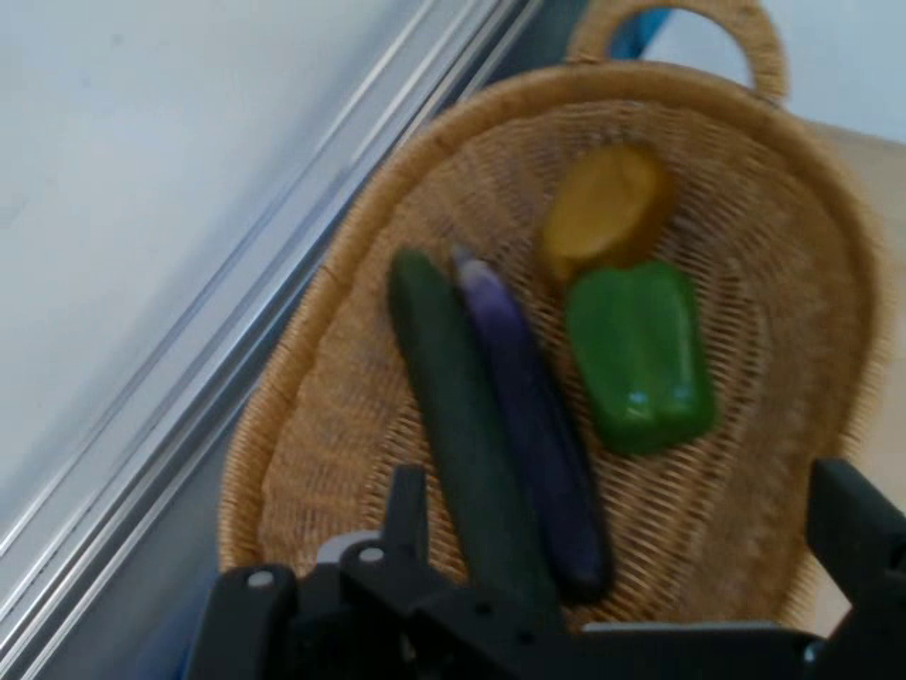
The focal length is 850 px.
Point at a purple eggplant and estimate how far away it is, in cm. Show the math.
Position in the image: (545, 442)
Endpoints: (481, 260), (598, 596)
Size in pixels = √((598 - 481)² + (596 - 260)²) = 356 px
Physical size ≈ 18.2 cm
Depth = focal length × physical size / size in pixels = 850 × 18.2 / 356 = 43.5 cm
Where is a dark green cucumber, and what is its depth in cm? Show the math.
Position in the image: (448, 378)
Endpoints: (431, 445), (502, 423)
Size in pixels = √((502 - 431)² + (445 - 423)²) = 74 px
Physical size ≈ 3.5 cm
Depth = focal length × physical size / size in pixels = 850 × 3.5 / 74 = 40.2 cm
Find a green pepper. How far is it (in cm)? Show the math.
Position in the image: (630, 318)
Endpoints: (622, 269), (657, 450)
Size in pixels = √((657 - 622)² + (450 - 269)²) = 184 px
Physical size ≈ 8.8 cm
Depth = focal length × physical size / size in pixels = 850 × 8.8 / 184 = 40.7 cm
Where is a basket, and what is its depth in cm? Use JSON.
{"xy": [772, 233], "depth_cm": 42.8}
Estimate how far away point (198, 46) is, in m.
0.544
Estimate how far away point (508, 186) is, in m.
0.486
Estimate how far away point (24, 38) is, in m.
0.471
